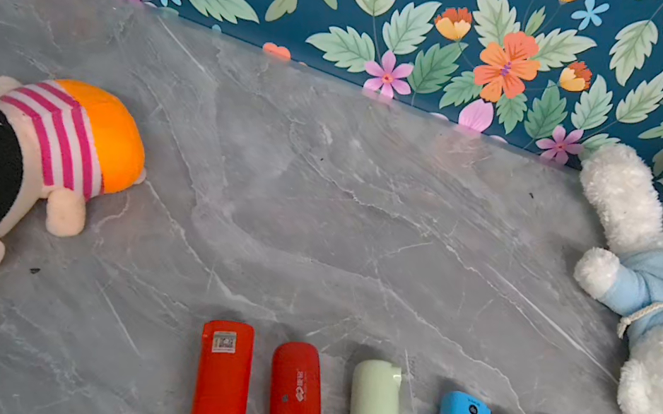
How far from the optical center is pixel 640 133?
1.846ft

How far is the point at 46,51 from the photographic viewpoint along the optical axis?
18.79 inches

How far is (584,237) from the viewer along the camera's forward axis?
0.54 metres

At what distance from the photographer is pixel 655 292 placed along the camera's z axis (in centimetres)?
42.3

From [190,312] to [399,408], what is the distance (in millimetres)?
177

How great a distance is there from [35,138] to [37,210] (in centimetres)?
6.5

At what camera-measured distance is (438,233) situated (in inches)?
18.95

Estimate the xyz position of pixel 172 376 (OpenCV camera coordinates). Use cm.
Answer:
(-11.0, 11.3, 33.7)

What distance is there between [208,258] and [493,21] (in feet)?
1.21

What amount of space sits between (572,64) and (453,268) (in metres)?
0.26

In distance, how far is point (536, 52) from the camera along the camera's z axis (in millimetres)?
524

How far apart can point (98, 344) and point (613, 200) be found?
0.51 meters

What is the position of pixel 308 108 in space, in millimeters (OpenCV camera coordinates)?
(-22, -96, 533)

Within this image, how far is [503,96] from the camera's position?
1.859 ft

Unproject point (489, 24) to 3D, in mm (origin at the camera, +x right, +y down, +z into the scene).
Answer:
(171, -180, 514)

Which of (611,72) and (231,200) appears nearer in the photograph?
(231,200)

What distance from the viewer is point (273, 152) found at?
48.3 centimetres

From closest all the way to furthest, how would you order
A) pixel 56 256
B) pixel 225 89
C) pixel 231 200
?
pixel 56 256 < pixel 231 200 < pixel 225 89

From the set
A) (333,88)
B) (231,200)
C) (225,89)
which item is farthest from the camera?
(333,88)

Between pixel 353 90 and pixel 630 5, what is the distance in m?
0.30

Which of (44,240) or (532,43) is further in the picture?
(532,43)

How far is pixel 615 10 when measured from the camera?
1.561ft
